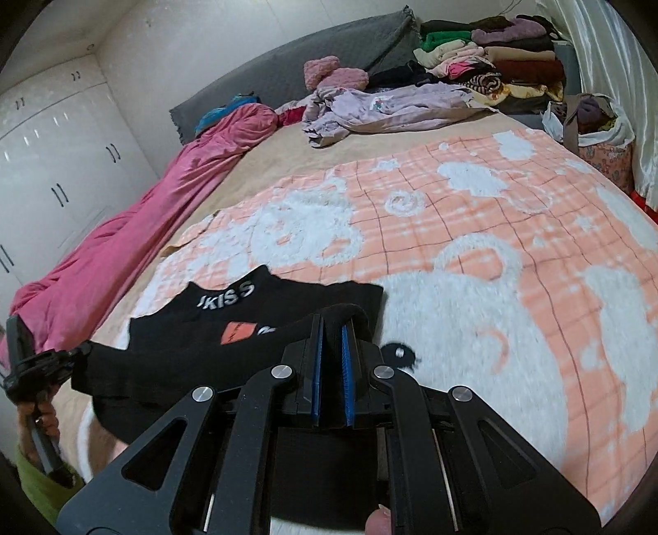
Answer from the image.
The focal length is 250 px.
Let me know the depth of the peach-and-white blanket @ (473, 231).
Approx. 25.9 centimeters

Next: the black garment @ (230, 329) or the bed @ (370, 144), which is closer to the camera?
The black garment

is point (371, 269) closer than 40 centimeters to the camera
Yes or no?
Yes

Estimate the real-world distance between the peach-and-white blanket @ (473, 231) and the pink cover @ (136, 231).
Approx. 87.1 centimeters

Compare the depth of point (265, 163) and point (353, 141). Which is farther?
Point (265, 163)

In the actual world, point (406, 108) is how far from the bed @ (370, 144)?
Approx. 18.1 centimeters

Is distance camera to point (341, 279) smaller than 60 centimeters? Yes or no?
Yes

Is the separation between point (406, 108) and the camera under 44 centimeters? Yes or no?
No

